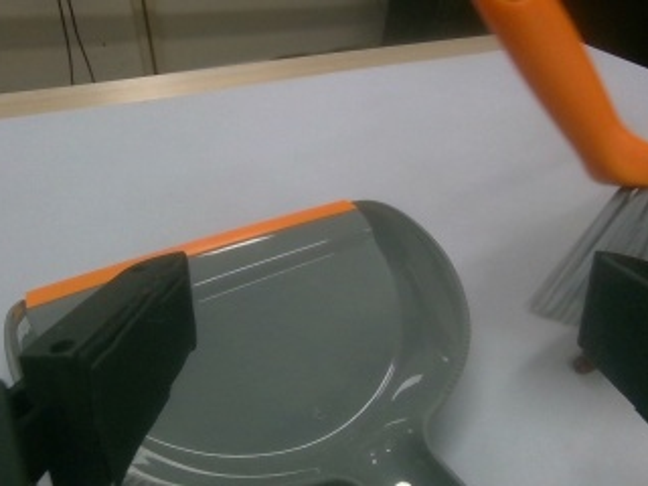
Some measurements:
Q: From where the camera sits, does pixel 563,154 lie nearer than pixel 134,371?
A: No
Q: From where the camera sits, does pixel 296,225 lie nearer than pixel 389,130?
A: Yes
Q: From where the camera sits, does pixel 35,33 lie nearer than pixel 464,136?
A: No
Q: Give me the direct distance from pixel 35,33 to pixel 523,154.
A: 1.276 m
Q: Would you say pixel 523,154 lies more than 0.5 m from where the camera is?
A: No
